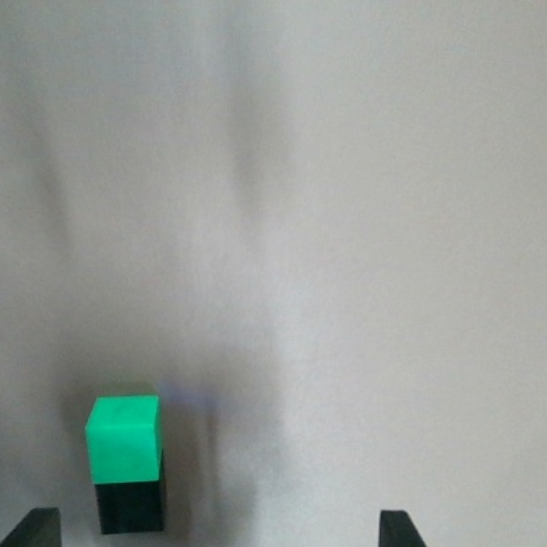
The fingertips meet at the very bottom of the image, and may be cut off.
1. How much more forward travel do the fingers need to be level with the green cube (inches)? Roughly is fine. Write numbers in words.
Three inches.
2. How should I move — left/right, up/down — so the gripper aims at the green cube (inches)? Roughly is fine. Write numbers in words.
Two inches left, one inch up.
